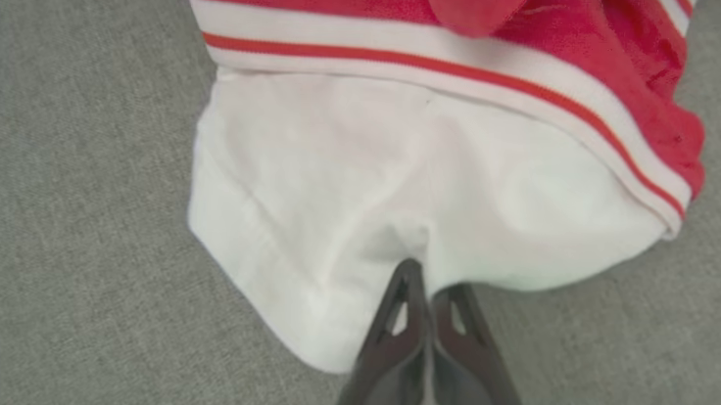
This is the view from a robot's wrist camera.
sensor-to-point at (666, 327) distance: 5 in
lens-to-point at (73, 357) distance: 6 in
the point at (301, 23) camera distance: 6 in
